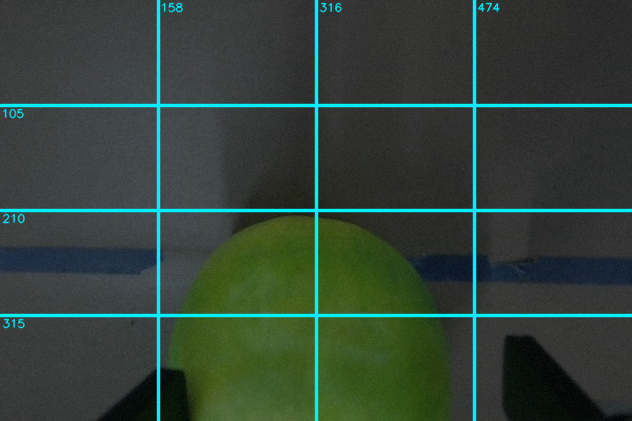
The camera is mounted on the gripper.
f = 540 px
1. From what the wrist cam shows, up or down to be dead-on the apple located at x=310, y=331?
I'd say up.
